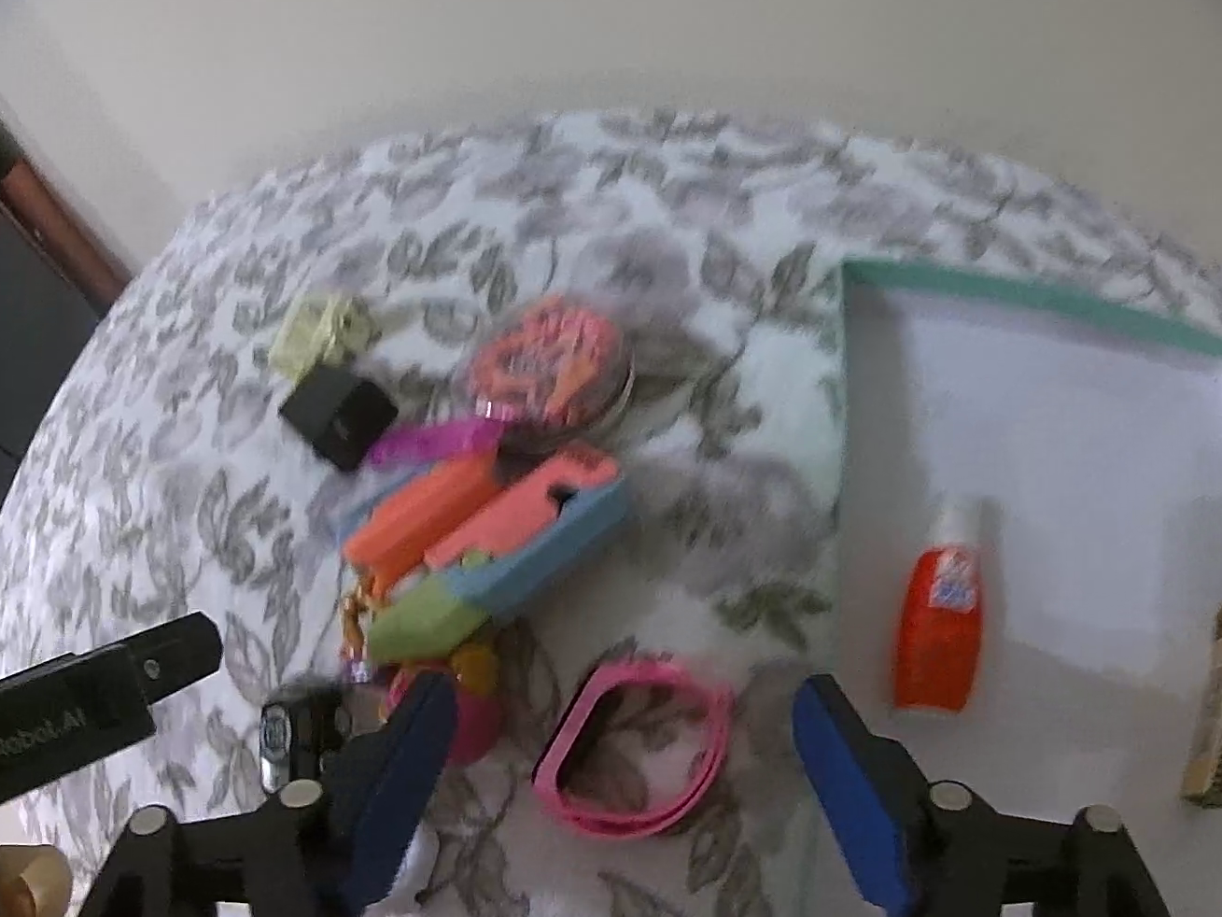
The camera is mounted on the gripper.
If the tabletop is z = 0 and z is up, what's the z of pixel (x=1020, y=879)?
0.106 m
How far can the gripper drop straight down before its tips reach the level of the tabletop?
0.056 m
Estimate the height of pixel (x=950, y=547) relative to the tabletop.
0.021 m
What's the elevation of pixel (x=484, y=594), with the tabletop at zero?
0.035 m
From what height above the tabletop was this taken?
0.187 m
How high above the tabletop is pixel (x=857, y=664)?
0.000 m
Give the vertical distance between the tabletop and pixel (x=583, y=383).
0.027 m
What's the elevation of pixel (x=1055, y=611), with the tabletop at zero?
0.000 m
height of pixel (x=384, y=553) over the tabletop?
0.036 m
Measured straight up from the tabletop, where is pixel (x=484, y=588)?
0.035 m
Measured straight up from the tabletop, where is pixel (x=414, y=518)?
0.034 m
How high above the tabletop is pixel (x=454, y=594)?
0.034 m
